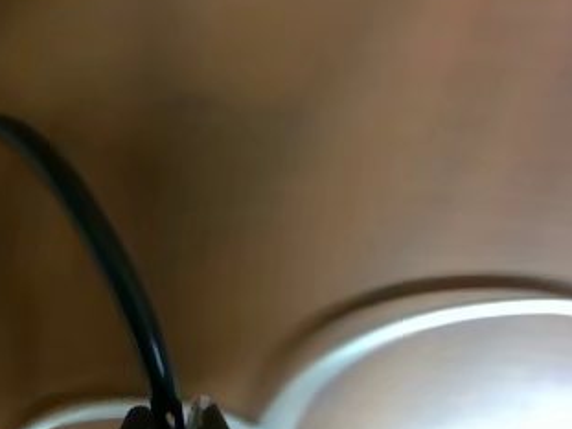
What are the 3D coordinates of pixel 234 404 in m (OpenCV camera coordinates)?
(-0.011, 0.040, 0.123)

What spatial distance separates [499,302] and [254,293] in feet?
0.151

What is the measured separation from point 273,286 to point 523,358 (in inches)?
1.92

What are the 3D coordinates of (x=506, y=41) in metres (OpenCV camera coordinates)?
(0.038, -0.031, 0.119)

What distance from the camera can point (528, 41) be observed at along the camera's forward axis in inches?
4.70

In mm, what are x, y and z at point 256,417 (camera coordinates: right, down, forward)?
(-6, 42, 123)

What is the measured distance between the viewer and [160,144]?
0.120 meters

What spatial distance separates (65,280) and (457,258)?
0.258ft

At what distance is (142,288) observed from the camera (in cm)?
12.1

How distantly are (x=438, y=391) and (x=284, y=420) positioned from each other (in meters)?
0.031

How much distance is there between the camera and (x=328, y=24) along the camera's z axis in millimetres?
119

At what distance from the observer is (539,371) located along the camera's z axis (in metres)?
0.123

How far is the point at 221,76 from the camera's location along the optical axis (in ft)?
0.391

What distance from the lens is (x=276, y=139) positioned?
120mm

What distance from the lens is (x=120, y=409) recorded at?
12.3 centimetres

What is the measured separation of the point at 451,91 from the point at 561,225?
3.2cm

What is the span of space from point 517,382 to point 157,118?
0.284 feet

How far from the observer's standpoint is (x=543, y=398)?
12.3 cm
